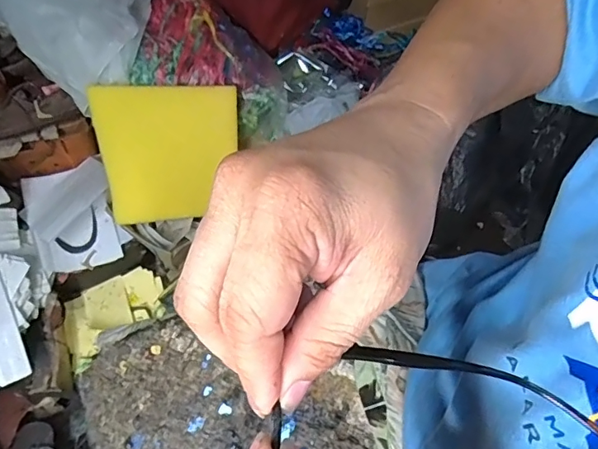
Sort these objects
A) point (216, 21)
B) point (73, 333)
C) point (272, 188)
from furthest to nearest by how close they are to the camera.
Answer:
point (73, 333)
point (216, 21)
point (272, 188)

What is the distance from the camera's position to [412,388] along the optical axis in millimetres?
394

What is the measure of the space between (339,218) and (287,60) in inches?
31.51

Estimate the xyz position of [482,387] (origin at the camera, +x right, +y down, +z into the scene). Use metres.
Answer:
(0.114, 0.102, 0.305)

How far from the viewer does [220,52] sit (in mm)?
857

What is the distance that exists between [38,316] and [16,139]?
30.3 cm

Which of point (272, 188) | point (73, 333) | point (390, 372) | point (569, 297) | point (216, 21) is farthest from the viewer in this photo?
point (73, 333)

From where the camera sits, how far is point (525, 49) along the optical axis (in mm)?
254

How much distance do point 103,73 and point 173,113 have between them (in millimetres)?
127

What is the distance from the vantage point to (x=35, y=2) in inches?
28.45

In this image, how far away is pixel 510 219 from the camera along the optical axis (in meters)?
1.021

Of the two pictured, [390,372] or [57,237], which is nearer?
[390,372]

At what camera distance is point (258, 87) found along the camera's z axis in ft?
2.803

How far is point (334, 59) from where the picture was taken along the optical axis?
950 millimetres

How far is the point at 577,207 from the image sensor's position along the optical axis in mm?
263

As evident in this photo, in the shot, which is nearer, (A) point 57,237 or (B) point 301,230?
(B) point 301,230

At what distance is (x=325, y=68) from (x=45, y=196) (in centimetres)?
57.7

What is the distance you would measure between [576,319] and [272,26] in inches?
31.62

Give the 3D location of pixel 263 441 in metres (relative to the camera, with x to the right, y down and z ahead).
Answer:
(-0.013, 0.081, 0.183)

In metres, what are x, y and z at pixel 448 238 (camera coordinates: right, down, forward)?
(0.319, 0.029, 1.041)

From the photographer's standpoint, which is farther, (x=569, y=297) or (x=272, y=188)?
(x=569, y=297)

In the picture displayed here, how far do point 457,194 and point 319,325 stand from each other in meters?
0.886

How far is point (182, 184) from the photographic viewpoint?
2.867ft
